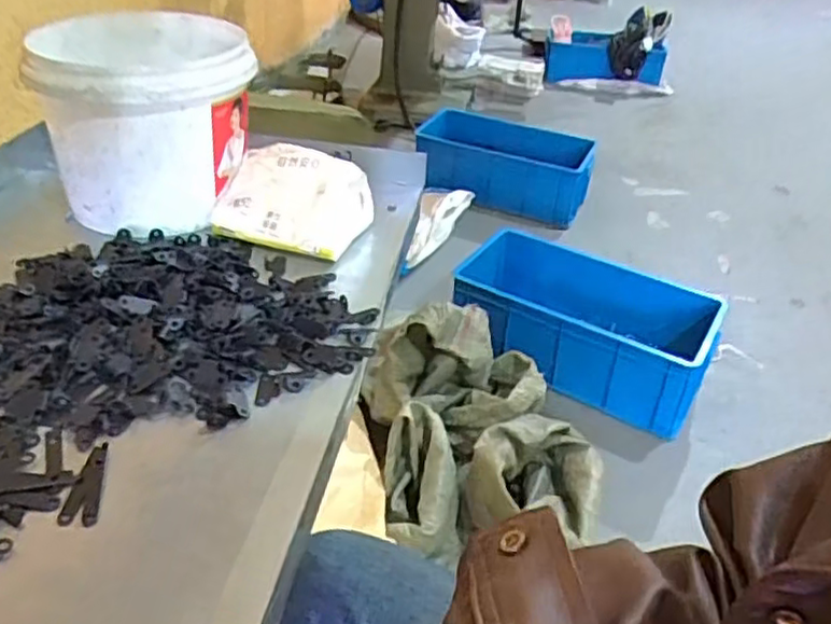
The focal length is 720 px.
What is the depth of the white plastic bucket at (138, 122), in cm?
67.4
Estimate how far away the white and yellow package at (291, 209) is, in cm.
63.0
